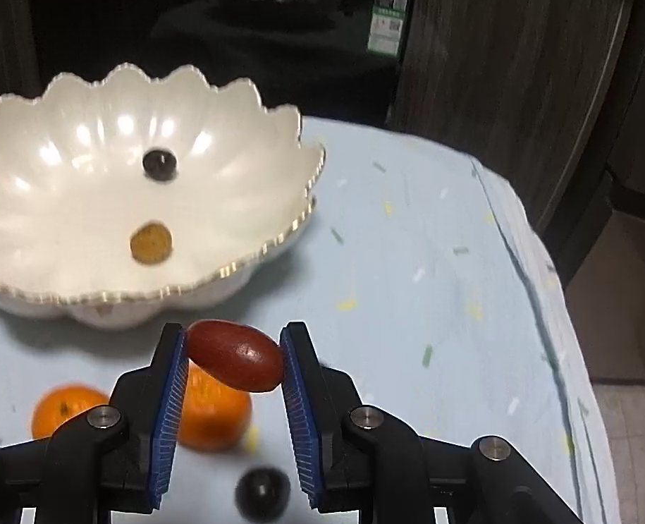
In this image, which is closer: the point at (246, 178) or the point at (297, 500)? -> the point at (297, 500)
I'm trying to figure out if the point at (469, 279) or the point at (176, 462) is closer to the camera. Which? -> the point at (176, 462)
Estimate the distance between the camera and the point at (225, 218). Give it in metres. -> 0.315 metres
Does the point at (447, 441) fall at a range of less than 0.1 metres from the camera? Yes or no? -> no
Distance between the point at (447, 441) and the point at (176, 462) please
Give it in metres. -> 0.144 metres
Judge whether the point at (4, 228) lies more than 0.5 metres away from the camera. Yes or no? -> no
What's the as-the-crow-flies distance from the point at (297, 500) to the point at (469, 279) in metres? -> 0.202 metres
